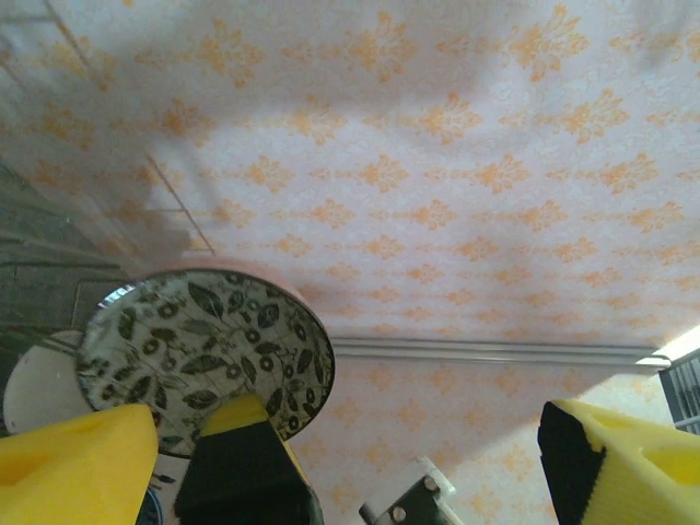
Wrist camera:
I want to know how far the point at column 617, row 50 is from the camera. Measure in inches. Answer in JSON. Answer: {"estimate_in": 12.4}
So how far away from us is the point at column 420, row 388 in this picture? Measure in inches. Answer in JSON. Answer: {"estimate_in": 32.9}
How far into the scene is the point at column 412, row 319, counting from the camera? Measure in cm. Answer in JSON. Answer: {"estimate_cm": 77.5}
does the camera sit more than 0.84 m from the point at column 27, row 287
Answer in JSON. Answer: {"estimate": false}
